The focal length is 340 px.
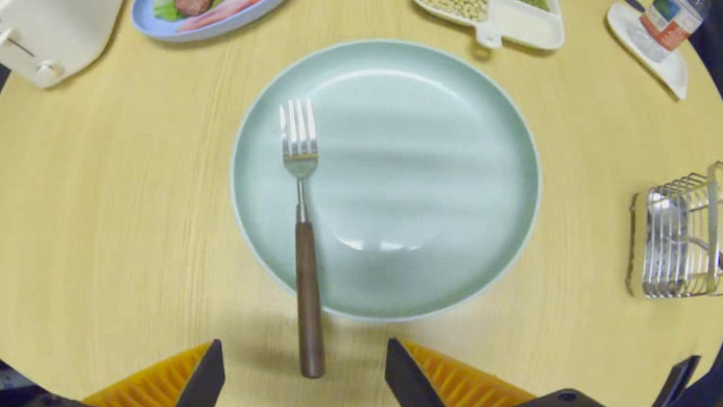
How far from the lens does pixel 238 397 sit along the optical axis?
0.192 meters

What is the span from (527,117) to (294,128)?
188 mm

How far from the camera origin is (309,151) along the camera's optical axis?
0.230m

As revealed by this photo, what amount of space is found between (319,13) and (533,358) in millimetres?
387

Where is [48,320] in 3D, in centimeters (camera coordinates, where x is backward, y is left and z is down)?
(-19.6, 29.6, 13.7)

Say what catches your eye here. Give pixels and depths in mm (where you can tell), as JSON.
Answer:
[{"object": "cutlery holder", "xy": [690, 235]}, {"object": "plate", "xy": [460, 181], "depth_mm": 226}, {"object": "fork", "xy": [303, 235], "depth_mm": 189}]

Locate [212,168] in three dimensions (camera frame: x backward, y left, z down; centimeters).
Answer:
(-23.4, 11.1, -3.0)

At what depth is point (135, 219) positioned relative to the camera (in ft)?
0.733

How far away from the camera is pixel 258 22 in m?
0.272

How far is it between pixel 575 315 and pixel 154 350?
0.325m

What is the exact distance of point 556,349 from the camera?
200mm

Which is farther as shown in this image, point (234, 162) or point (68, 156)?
point (68, 156)

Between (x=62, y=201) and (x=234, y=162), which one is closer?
(x=234, y=162)

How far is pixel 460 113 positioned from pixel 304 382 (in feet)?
0.809

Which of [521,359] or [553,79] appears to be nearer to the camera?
[521,359]

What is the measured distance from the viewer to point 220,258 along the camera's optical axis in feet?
0.715

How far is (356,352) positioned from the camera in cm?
20.3

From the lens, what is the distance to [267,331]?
20.6cm
